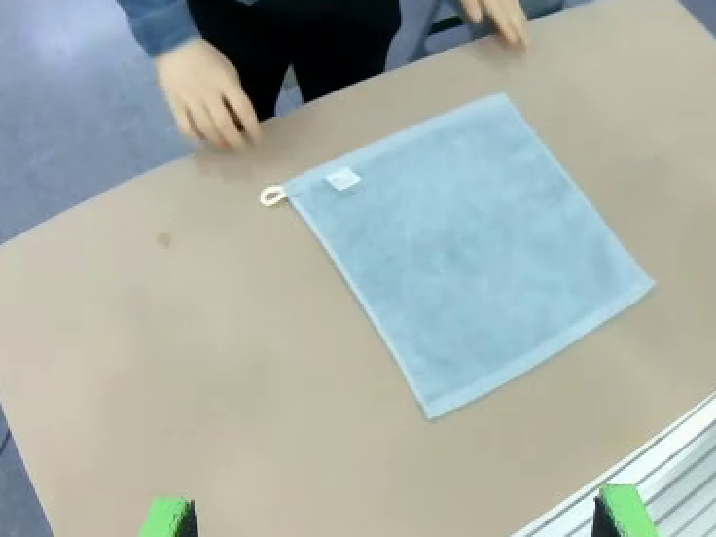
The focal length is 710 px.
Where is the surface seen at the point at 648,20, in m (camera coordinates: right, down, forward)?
(0.480, -0.423, 1.068)

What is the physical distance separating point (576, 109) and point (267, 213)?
46.3 cm

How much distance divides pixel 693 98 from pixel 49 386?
99.2 cm

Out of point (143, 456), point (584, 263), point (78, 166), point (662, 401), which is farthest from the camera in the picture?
point (78, 166)

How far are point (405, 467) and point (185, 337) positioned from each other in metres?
0.285

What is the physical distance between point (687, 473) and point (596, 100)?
55.1 cm

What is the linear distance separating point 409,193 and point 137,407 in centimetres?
41.7

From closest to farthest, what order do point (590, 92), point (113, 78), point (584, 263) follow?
1. point (584, 263)
2. point (590, 92)
3. point (113, 78)

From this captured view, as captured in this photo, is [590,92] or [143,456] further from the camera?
[590,92]

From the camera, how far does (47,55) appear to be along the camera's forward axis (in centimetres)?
212.6

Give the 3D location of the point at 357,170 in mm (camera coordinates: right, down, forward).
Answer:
(-2, -125, 894)

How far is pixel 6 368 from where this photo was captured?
2.476ft

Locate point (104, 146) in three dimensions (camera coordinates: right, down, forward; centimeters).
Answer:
(-74.3, -36.1, 196.5)

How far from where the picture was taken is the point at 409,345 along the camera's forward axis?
0.793m

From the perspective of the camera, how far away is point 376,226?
0.859m

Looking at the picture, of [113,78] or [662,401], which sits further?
[113,78]

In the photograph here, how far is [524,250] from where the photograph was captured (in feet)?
2.805

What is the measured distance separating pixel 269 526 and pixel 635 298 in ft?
1.691

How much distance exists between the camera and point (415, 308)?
2.669 ft

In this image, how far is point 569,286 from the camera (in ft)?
2.747

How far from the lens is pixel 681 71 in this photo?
102.0 centimetres

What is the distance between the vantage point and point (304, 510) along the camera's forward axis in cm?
70.6
